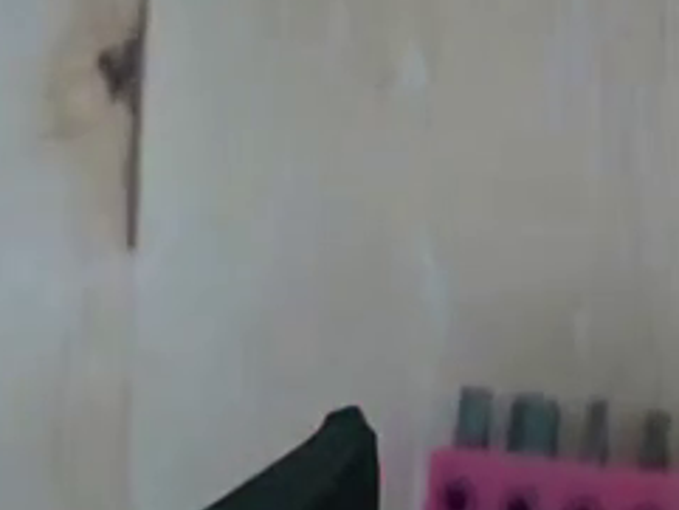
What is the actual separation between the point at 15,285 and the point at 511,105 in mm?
79

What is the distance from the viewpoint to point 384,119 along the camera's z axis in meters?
0.139

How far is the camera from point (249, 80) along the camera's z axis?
0.147m

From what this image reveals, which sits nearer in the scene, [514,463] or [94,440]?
[514,463]

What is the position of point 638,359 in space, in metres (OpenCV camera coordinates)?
(0.041, 0.014, 0.121)

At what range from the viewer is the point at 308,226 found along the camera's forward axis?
0.456 ft

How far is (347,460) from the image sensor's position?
9.0 centimetres

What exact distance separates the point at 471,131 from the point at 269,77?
32 mm

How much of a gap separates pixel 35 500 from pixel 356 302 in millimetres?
55

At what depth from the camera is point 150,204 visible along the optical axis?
0.147 m

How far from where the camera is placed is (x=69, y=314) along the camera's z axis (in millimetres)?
146

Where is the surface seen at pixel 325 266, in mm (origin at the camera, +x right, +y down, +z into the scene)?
(-2, 2, 137)

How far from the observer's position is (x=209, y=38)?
15.0 centimetres

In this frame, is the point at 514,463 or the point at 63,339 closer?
the point at 514,463

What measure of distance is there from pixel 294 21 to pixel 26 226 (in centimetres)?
5.1

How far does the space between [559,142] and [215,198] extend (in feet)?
0.170

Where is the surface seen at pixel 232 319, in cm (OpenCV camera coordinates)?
(-1.5, 1.0, 13.9)

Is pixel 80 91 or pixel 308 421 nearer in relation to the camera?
pixel 308 421

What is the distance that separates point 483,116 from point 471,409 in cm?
4.3

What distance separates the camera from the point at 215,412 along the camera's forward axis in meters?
0.137

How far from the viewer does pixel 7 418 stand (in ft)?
0.478
